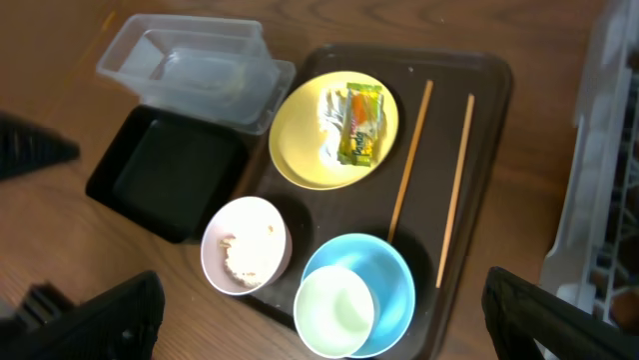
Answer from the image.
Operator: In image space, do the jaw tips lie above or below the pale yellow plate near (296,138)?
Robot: below
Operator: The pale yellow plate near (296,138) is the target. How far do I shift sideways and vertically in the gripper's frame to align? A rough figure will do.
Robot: left by 33 millimetres, then down by 74 millimetres
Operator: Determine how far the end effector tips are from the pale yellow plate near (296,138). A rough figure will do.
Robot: approximately 397 millimetres
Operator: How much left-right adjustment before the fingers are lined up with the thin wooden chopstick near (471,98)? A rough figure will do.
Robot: right by 193 millimetres
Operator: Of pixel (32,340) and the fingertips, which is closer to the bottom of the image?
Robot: pixel (32,340)
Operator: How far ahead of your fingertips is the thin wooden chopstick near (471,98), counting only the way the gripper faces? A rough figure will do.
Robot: approximately 341 millimetres
